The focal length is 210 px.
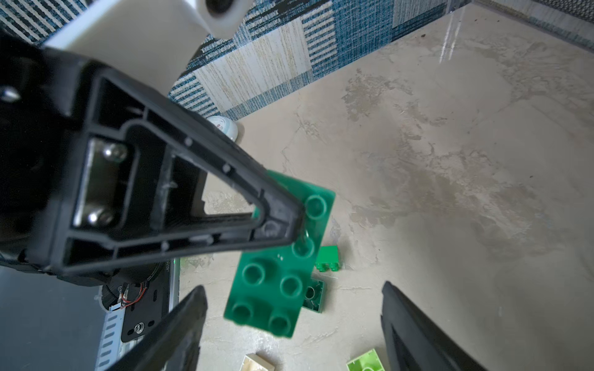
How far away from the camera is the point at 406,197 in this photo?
288 millimetres

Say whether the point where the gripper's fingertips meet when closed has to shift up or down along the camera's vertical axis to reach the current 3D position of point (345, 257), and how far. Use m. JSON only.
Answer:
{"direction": "down", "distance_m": 0.039}

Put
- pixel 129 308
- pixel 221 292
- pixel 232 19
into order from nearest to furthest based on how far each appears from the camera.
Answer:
pixel 232 19, pixel 221 292, pixel 129 308

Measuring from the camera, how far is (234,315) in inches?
3.67

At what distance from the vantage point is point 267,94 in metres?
0.529

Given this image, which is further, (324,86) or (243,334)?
(324,86)

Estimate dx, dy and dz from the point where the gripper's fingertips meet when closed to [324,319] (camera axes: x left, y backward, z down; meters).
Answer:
(-0.036, -0.151, 0.099)

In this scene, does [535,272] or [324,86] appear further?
[324,86]

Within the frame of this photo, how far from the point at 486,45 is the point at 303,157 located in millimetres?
378

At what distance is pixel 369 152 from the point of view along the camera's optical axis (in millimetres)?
340

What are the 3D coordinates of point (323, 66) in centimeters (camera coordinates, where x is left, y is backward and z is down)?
(-7.5, -52.0, -27.1)

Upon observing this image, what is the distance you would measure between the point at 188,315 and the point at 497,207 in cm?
33.2

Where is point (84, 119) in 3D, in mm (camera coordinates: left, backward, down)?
(66, -66, -19)

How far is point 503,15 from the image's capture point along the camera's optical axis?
1.304ft

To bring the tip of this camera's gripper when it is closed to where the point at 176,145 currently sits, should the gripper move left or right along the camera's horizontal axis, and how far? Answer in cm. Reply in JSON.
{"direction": "left", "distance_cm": 4.3}

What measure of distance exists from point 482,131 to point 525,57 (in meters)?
0.164

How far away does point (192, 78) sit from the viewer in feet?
1.500

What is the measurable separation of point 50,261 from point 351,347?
10.10 inches

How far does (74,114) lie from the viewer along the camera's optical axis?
0.063 meters

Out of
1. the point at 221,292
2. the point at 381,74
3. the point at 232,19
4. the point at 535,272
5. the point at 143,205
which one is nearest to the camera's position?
the point at 143,205

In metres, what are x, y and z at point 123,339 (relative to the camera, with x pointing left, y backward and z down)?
(0.246, -0.301, 0.210)

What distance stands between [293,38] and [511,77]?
0.393m

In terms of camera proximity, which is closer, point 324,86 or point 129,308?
point 129,308

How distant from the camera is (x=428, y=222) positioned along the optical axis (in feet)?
0.867

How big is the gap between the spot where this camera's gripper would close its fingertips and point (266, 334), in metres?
0.211

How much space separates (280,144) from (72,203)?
0.351 m

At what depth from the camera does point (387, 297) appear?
0.307ft
